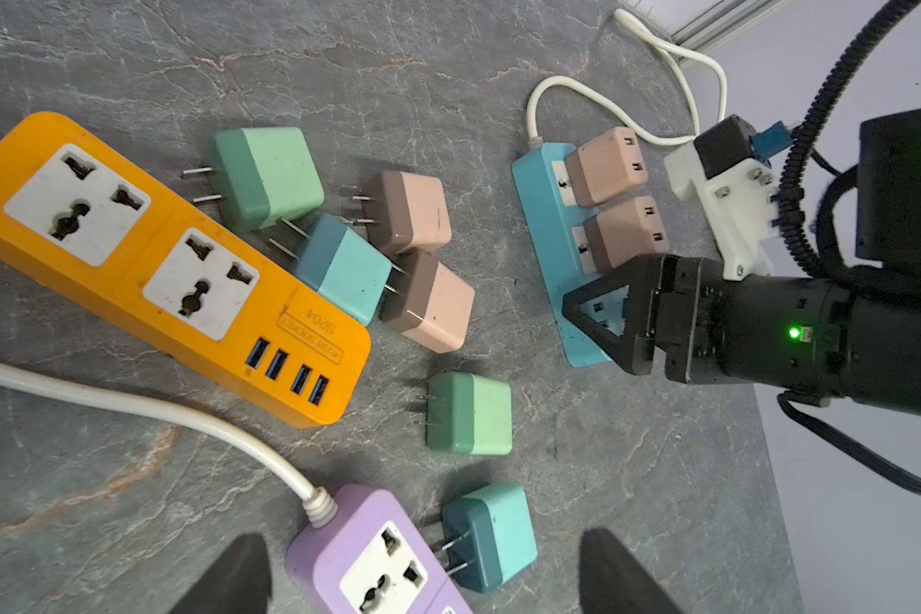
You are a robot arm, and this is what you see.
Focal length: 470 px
Shifting the orange power strip which way, right or left in the camera view, would widen the horizontal gap between it and the plug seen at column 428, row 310?
A. right
B. left
B
Which direction, right or left from the camera's perspective, does the orange power strip travel if someone pushes it directly toward the plug?
A. right
B. left
A
After exchanging the positions of the plug and the orange power strip, would the camera see the orange power strip as the nearer of the two?
A. yes
B. no
B
